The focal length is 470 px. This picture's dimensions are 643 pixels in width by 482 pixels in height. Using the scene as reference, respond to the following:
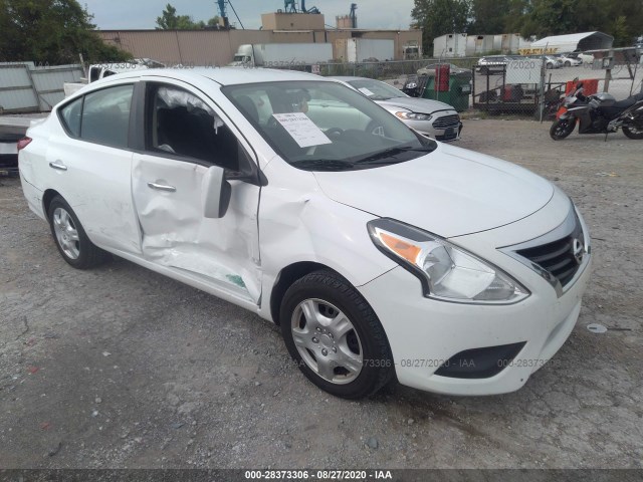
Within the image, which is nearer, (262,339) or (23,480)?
(23,480)

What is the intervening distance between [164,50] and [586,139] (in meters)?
51.1

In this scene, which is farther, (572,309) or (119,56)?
(119,56)

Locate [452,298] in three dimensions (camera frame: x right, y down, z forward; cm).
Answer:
(57, 25, 203)

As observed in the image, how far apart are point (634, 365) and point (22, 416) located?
136 inches

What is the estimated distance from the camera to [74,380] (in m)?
2.80

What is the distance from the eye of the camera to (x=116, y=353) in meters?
3.05

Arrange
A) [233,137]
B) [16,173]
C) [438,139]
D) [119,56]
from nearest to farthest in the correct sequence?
[233,137] < [16,173] < [438,139] < [119,56]

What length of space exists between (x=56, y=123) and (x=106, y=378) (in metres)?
2.53

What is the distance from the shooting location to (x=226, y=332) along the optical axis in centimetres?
324

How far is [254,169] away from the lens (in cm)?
261

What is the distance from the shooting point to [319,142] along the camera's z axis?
2861mm

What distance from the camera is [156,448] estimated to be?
2.28 meters

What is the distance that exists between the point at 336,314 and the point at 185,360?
117cm

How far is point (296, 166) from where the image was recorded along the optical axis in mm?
2574

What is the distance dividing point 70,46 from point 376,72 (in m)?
15.7

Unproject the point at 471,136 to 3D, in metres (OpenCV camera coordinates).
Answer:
(3.68, -2.57, 11.43)

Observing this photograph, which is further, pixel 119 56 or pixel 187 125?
pixel 119 56

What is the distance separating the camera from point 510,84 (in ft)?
45.4

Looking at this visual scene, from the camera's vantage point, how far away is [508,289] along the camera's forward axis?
2.06 metres

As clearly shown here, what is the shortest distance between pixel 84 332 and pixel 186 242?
103cm

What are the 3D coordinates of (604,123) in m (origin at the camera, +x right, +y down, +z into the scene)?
(5.84, -2.44, 9.62)

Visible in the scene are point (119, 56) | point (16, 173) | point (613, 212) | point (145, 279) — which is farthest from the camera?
point (119, 56)
